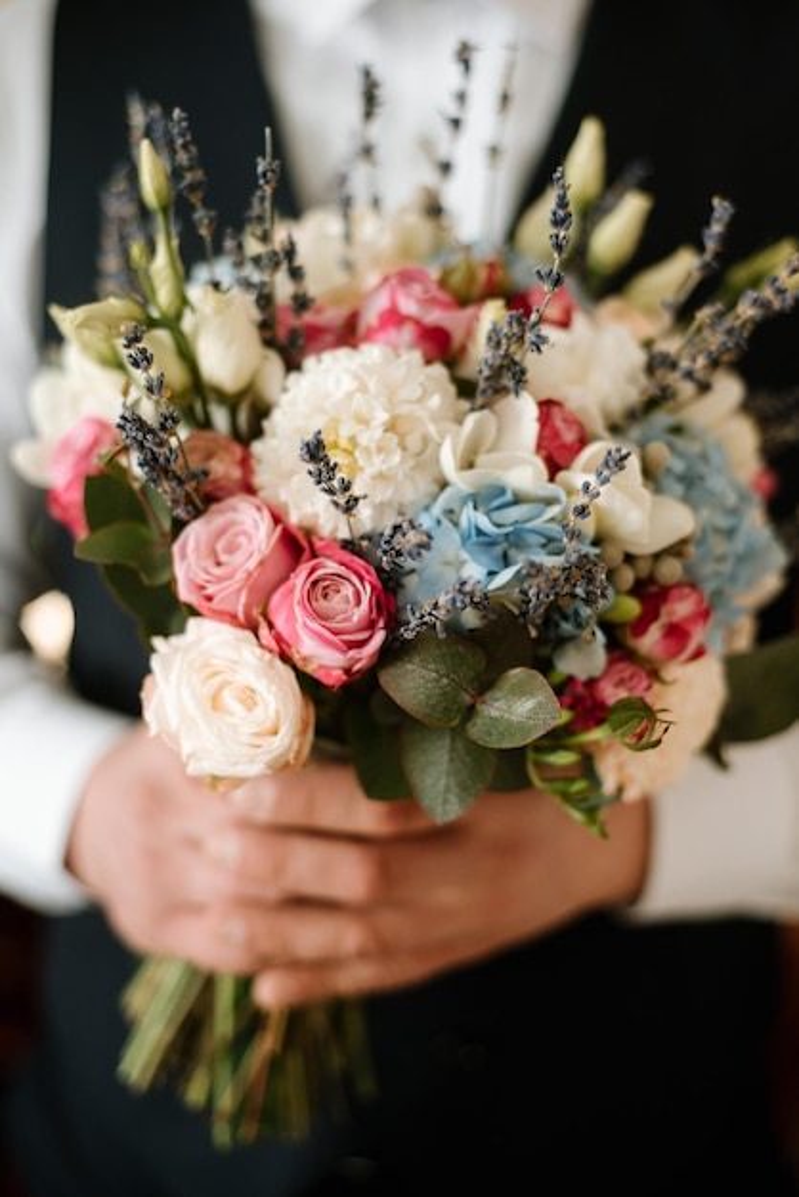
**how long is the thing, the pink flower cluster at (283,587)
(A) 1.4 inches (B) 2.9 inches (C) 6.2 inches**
(B)

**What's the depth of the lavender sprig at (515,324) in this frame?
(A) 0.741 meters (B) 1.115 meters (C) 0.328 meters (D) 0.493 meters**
(D)

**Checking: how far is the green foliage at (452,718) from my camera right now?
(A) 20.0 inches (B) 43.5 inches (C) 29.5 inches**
(A)

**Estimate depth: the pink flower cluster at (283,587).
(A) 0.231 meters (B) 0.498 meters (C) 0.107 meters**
(B)

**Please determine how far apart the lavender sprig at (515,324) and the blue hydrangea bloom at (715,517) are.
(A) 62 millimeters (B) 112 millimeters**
(B)

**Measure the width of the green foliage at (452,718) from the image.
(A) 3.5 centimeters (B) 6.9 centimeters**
(B)

